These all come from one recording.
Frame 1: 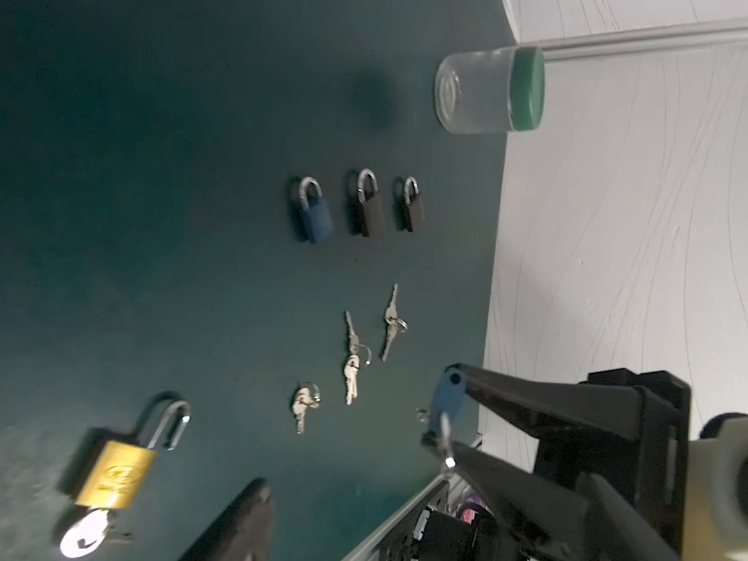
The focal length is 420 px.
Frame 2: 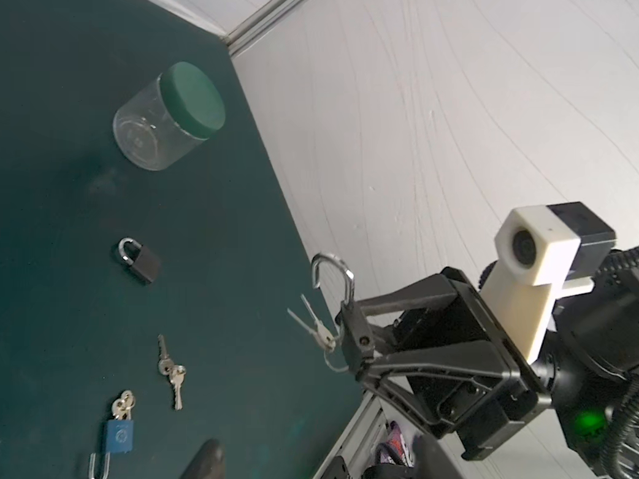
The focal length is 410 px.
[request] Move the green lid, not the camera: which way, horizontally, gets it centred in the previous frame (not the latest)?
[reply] left
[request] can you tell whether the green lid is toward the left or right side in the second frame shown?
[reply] left
